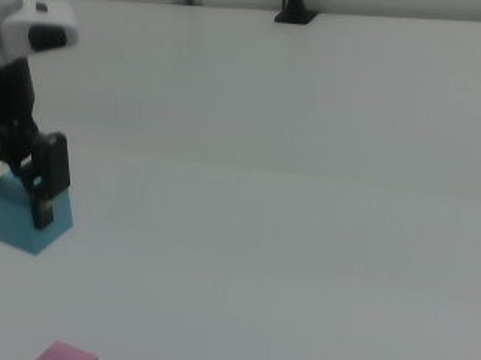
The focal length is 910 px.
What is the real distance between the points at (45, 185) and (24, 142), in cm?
4.4
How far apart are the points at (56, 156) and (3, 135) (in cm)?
5.4
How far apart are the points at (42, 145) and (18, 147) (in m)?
0.034
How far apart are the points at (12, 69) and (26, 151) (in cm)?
8.1
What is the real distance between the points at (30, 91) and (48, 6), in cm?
7.9
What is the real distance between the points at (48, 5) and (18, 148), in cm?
13.2
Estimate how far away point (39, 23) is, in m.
0.772
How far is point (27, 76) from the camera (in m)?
0.817
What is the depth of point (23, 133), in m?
0.821
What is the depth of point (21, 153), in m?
0.836
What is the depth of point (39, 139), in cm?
81.9
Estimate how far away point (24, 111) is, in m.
0.818
